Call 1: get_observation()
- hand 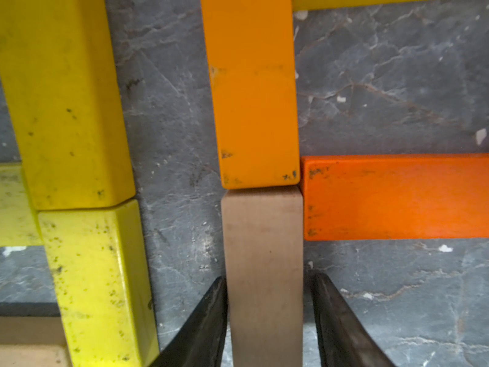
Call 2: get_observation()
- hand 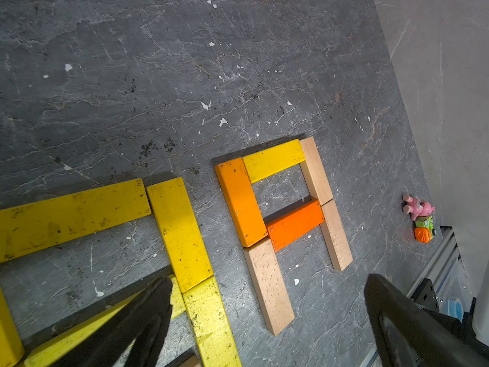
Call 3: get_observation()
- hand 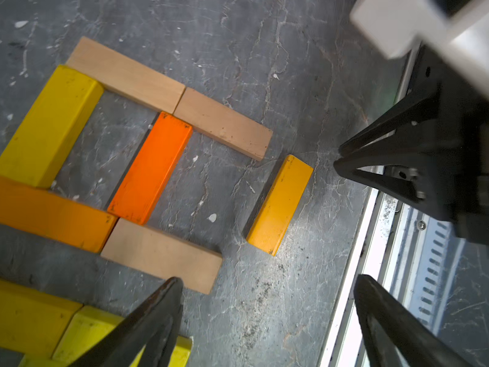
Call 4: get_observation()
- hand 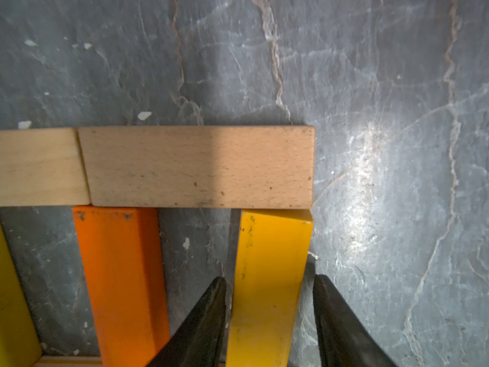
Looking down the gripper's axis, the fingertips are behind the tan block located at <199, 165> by 1.0 cm.
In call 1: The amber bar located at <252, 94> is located 8.0 cm from the end effector's fingertips.
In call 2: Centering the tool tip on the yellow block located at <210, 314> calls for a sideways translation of 5.3 cm to the left.
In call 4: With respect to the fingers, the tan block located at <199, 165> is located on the left.
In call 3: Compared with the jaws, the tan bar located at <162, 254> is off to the left.
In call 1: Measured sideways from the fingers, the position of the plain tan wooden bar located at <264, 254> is 0.2 cm to the left.
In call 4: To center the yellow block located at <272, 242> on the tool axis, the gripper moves 0.1 cm to the right and 3.0 cm up.
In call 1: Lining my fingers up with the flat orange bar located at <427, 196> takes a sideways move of 5.7 cm to the right.
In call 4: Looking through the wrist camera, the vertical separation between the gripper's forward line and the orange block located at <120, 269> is 1.3 cm up.
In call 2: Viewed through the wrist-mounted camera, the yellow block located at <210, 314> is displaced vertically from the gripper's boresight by 9.8 cm down.
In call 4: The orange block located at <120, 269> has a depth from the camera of 9.0 cm.
